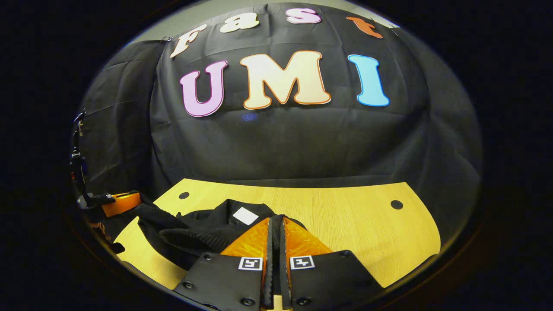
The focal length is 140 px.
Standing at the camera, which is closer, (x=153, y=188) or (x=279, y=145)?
(x=279, y=145)

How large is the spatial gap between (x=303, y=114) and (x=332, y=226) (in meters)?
0.448

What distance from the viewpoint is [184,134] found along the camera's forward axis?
63.7 cm

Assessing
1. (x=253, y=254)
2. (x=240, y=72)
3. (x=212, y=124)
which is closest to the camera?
(x=253, y=254)

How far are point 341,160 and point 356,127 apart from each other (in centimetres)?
18.1

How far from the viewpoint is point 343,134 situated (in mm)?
513

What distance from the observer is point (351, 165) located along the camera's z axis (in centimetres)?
57.8

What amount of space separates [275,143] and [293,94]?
238mm

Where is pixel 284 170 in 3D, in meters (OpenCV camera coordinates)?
(0.054, 0.008, 0.635)

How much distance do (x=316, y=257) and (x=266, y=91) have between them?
581 millimetres

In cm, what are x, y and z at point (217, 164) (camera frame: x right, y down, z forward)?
(-27.5, -2.8, 67.8)

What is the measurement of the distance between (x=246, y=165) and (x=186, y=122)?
41.9 cm

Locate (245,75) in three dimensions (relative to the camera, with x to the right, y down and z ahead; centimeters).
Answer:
(-11.3, -43.3, 45.9)

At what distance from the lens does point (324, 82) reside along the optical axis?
1.406 feet

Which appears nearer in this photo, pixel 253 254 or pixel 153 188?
pixel 253 254

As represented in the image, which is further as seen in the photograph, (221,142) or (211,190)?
(221,142)

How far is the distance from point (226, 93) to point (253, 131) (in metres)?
0.229

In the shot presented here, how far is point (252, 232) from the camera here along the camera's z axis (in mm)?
109

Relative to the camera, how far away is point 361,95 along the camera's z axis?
1.373 ft

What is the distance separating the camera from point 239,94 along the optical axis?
50.3 centimetres

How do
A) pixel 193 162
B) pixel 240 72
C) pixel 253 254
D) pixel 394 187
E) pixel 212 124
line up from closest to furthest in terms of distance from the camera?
pixel 253 254 → pixel 394 187 → pixel 240 72 → pixel 212 124 → pixel 193 162

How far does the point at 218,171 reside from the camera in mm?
696

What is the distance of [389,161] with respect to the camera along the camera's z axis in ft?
1.742
